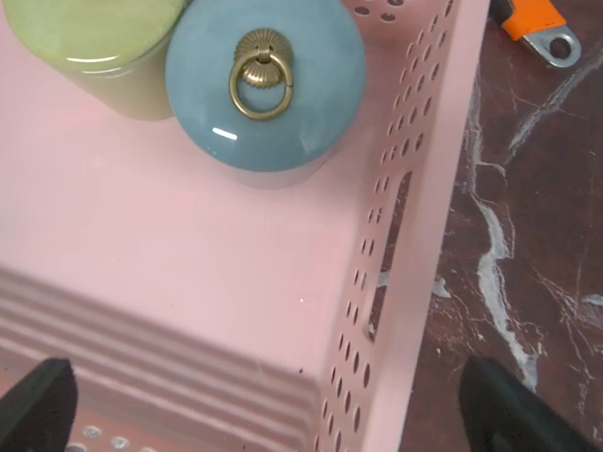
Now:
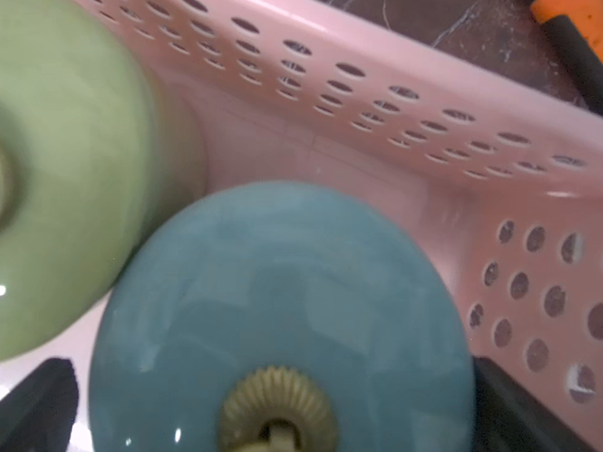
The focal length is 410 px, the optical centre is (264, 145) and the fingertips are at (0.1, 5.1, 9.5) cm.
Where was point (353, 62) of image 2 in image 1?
out of view
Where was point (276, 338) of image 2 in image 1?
[262, 20]
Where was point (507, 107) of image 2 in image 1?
out of view
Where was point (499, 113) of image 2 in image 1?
out of view
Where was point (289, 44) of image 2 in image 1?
out of view
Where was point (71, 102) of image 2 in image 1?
out of view
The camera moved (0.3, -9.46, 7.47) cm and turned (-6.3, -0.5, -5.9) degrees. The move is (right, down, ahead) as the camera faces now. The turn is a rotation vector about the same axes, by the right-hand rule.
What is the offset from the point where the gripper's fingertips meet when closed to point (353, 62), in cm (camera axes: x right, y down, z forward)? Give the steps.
Match in image 1: out of view, so can't triangulate
Estimated depth ≈ 10.1 cm
Right of the camera = (x − centre x) × depth / focal length = (353 − 264) × 10.1 / 410 = 2.2 cm
Down from the camera = (y − centre y) × depth / focal length = (62 − 145) × 10.1 / 410 = -2.0 cm
From the fingertips = (right, down, depth) − fingertips = (2.2, -2.0, 10.1) − (0.1, 5.1, 9.5) = (2.1, -7.1, 0.6) cm
Between the fingers? no
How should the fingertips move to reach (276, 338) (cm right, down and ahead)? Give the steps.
Match in image 1: (262, 20)
Lens distortion: small, but non-square pixels can throw off triangulation
Estimated depth ≈ 7.6 cm
Right of the camera ≈ 0.2 cm
Down from the camera ≈ 3.4 cm
From the fingertips = (right, down, depth) − fingertips = (0.2, 3.4, 7.6) − (0.1, 5.1, 9.5) = (0.1, -1.7, -1.9) cm
Between the fingers? no
